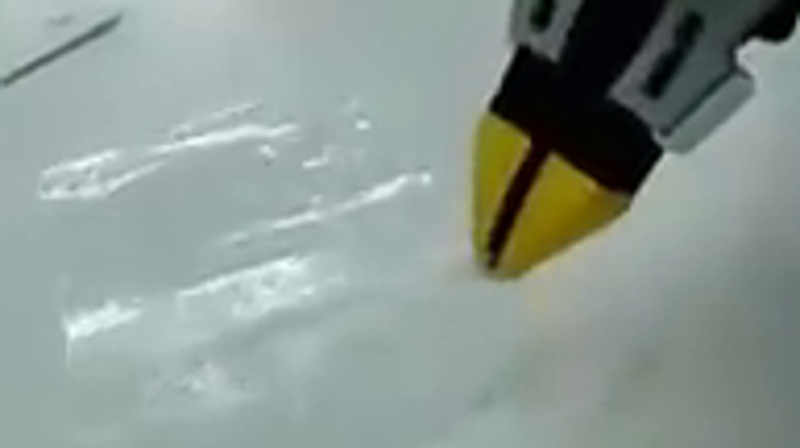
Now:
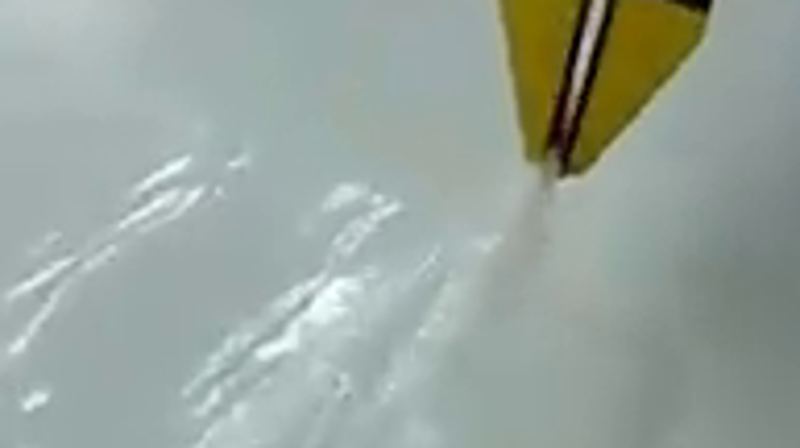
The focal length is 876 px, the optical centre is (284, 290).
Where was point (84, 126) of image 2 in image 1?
[201, 125]
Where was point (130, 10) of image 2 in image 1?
[260, 22]
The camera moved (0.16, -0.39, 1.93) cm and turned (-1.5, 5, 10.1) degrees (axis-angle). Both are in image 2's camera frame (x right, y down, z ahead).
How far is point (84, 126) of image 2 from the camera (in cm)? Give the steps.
In image 1: (201, 125)
Lens distortion: small
Without the rotation = (201, 125) rotated by (1.5, -5, -10.1) degrees = (92, 123)
Parallax in x = 92 - 84 = 8 px, too small to triangulate
Depth ≈ 42.2 cm
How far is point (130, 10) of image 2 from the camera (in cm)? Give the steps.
In image 1: (260, 22)
Lens distortion: too large to triangulate
Depth ≈ 52.6 cm
